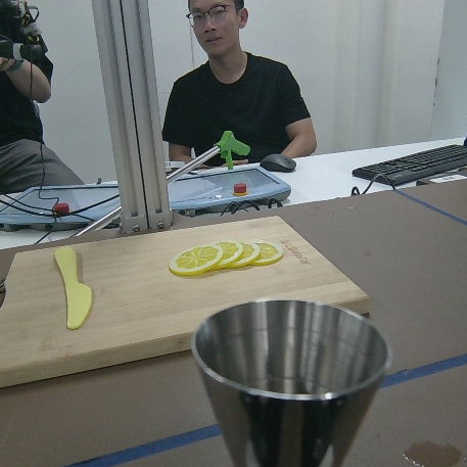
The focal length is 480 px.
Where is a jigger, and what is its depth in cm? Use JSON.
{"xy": [293, 370], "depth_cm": 14.1}
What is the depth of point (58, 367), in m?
0.36
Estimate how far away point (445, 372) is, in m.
0.36
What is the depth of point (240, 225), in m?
0.61
